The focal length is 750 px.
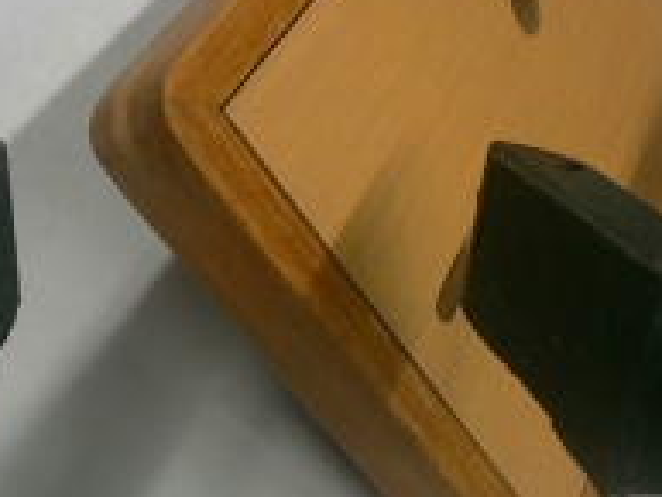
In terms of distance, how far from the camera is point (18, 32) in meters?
0.155

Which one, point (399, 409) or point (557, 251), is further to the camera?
point (399, 409)

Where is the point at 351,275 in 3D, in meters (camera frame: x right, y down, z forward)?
(0.003, 0.004, 0.112)

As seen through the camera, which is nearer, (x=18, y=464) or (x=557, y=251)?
(x=557, y=251)

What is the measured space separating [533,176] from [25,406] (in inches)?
3.65

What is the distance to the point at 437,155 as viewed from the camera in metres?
0.132

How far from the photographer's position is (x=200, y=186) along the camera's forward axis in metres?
0.096

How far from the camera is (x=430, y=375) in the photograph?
12.4 cm

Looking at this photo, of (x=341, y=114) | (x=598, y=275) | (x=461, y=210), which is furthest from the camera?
(x=461, y=210)

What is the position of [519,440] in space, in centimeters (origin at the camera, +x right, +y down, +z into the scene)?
(3.1, 3.3, 13.6)

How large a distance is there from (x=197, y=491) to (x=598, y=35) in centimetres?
13.7

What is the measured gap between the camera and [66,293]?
0.139 m

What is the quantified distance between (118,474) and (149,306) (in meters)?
0.033

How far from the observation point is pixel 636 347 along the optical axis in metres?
0.080

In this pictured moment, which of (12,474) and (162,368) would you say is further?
(162,368)

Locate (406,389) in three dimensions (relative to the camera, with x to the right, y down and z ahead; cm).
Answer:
(1.1, 2.2, 11.9)

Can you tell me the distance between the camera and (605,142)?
182 millimetres

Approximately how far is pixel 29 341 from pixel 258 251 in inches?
2.30

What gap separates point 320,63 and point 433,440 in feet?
0.202

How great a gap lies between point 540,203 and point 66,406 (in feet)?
0.290

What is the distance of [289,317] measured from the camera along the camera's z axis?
109mm

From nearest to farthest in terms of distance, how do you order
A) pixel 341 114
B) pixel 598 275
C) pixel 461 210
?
pixel 598 275, pixel 341 114, pixel 461 210

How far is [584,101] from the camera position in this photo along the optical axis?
176 millimetres
